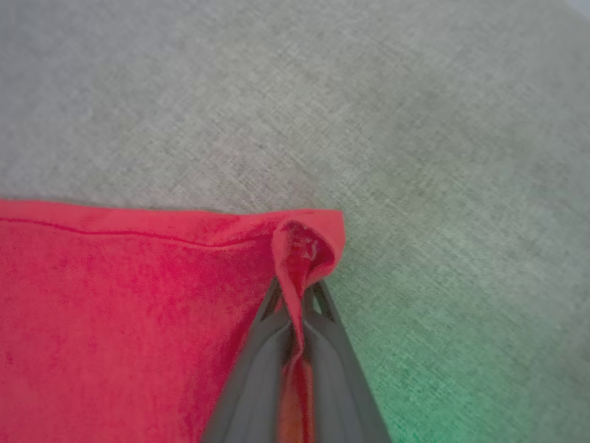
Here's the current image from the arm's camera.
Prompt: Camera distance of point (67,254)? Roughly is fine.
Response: About 11 centimeters

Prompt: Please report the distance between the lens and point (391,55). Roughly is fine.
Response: About 14 centimeters

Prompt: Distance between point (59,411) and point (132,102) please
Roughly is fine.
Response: About 13 centimeters

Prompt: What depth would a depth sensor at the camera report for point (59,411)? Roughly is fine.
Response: About 10 centimeters

